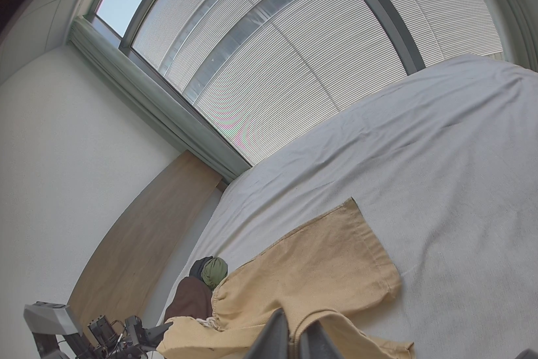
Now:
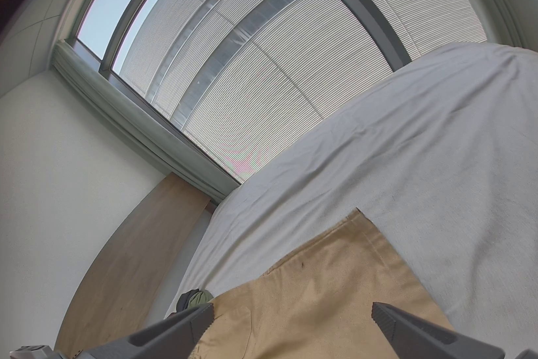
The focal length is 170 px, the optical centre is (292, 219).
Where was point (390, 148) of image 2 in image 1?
[386, 151]
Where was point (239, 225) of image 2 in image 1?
[251, 204]
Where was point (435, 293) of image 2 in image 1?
[396, 262]
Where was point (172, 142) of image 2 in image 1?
[190, 122]
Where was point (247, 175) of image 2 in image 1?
[258, 158]
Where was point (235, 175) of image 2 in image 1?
[246, 156]
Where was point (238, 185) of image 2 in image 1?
[250, 166]
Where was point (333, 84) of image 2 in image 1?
[349, 80]
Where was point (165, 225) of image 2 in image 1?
[179, 199]
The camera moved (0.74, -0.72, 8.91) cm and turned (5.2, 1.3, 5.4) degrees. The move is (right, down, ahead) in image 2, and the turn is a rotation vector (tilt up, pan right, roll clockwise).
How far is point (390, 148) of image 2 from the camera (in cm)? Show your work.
In image 1: (386, 151)
Lens distortion: too large to triangulate
Depth ≈ 31.7 cm
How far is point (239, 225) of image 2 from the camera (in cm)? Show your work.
In image 1: (251, 204)
Lens distortion: small
Corrected for the turn = (251, 204) rotated by (-5.2, -1.3, -5.4) degrees = (247, 224)
Disparity in x = 247 - 239 = 8 px, too small to triangulate
Depth ≈ 67.1 cm
